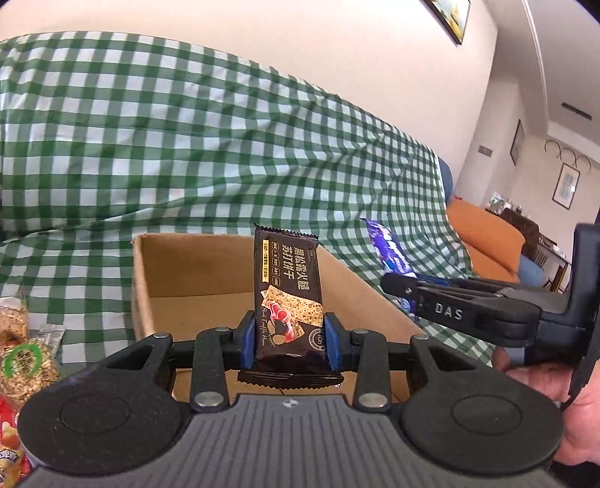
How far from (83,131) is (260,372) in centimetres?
51.4

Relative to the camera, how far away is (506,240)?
1.007m

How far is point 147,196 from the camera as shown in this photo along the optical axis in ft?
1.591

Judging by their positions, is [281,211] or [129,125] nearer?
[129,125]

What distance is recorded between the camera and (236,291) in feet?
1.440

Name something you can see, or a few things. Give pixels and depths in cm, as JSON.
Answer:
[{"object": "orange cushion", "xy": [484, 233], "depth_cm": 107.7}, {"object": "green checked cloth", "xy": [188, 150], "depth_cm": 51.0}, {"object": "dark brown cracker packet", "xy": [287, 295], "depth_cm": 14.5}, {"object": "open cardboard box", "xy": [195, 274], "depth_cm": 38.0}]

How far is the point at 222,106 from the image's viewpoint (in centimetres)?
53.7

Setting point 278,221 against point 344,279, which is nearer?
point 344,279

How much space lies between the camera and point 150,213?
19.41 inches

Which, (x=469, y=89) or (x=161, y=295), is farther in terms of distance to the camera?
(x=469, y=89)

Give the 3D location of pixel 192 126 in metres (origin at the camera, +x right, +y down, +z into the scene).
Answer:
(-0.207, -0.255, 0.508)

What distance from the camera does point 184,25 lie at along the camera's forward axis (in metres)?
0.493

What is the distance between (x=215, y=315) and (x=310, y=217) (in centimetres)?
46.5

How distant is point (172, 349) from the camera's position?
0.287 ft

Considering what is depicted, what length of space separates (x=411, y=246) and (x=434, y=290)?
923 mm

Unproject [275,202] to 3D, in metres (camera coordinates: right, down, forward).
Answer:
(-0.042, -0.119, 0.694)

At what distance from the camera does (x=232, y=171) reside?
0.590m

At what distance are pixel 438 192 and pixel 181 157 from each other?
1184 mm
